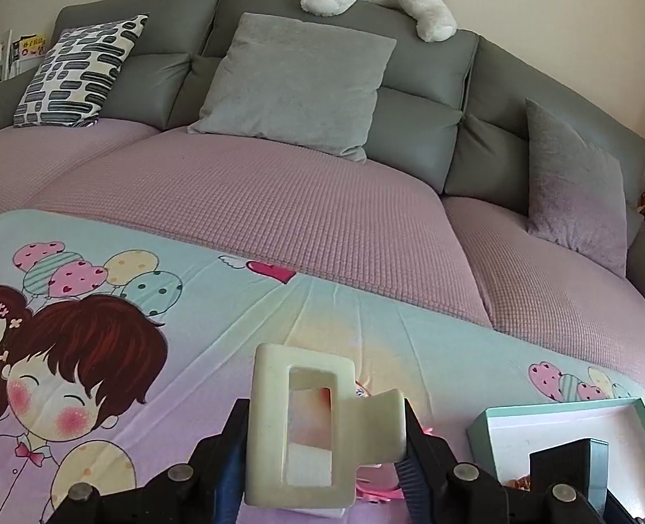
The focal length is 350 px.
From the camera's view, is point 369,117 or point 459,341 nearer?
point 459,341

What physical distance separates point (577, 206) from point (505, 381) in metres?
0.657

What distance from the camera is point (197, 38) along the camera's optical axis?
858 mm

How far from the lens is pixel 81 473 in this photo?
5.83 inches

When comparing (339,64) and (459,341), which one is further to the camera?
(339,64)

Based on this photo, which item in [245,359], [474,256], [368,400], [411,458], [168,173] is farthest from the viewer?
[474,256]

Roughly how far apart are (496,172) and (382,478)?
0.844 metres

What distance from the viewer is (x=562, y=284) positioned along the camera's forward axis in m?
0.525

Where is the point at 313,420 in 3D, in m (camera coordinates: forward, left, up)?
(0.226, 0.007, -0.112)

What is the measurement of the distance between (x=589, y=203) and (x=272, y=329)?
86.2 centimetres

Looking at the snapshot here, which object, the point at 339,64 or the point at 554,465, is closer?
the point at 554,465

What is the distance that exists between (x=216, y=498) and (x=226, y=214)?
413mm

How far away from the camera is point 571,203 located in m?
0.688

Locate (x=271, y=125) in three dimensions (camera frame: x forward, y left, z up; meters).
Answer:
(0.703, 0.107, 0.299)

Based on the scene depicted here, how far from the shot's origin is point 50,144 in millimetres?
600

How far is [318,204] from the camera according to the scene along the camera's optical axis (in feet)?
1.680

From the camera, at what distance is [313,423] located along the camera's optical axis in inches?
8.82

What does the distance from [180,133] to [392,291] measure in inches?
23.68

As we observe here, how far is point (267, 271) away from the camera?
35.8cm

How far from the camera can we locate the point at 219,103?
69.5 centimetres

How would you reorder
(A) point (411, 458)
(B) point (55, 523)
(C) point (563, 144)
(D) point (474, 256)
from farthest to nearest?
(C) point (563, 144), (D) point (474, 256), (A) point (411, 458), (B) point (55, 523)

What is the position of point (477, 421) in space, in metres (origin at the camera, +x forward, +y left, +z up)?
(0.230, -0.124, -0.120)

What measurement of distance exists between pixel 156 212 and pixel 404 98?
2.340ft
